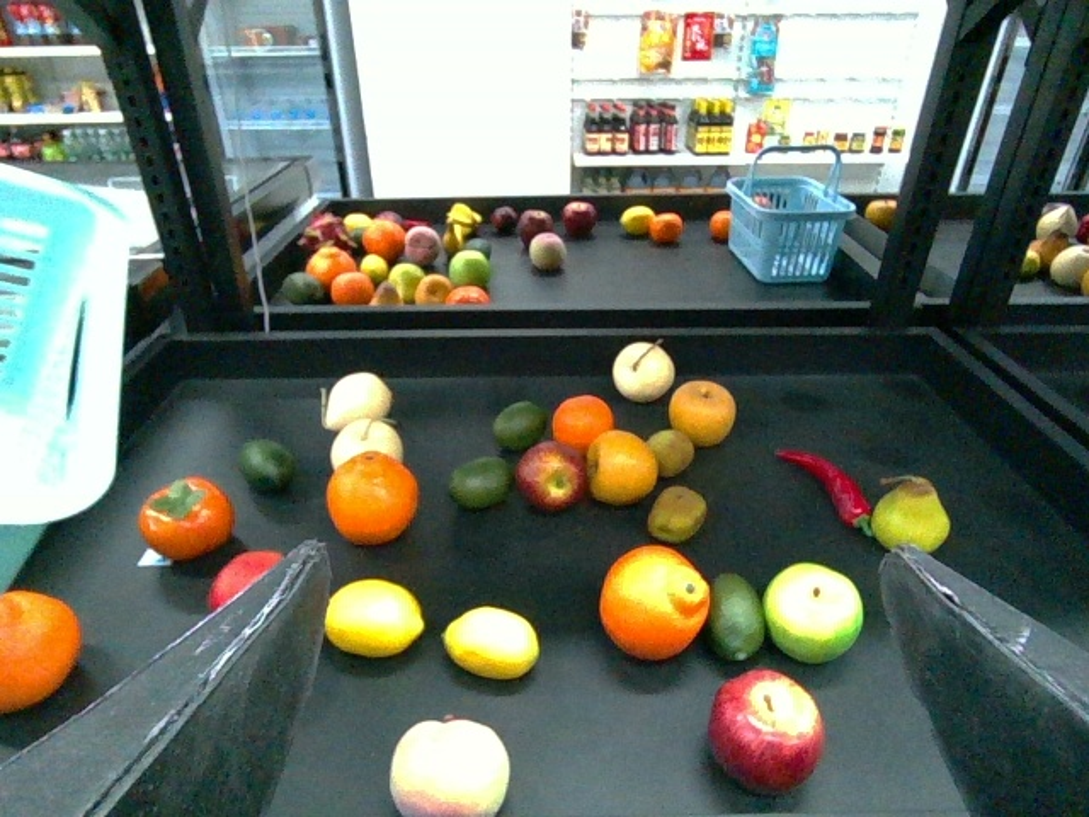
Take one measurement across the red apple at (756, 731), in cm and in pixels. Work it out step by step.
True size ≈ 8.1 cm
Endpoints: (708, 731), (824, 731)
Size in pixels = 824 - 708 = 116 px
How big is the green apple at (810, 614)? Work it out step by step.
True size ≈ 8.8 cm
Endpoints: (789, 657), (833, 569)
Size in pixels = √((833 - 789)² + (657 - 569)²) = 98 px
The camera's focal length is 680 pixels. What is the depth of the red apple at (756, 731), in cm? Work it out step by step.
Distance from the camera = focal length × true size / size in pixels = 680 × 8.1 / 116 = 47.5 cm
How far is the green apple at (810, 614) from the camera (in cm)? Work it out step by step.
Distance from the camera = focal length × true size / size in pixels = 680 × 8.8 / 98 = 61.1 cm
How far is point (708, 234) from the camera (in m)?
1.657
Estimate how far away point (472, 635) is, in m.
0.579
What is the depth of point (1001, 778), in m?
0.078
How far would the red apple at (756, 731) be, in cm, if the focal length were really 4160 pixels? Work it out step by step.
Distance from the camera = focal length × true size / size in pixels = 4160 × 8.1 / 116 = 290.5 cm
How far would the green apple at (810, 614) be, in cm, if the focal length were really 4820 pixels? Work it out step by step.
Distance from the camera = focal length × true size / size in pixels = 4820 × 8.8 / 98 = 432.8 cm
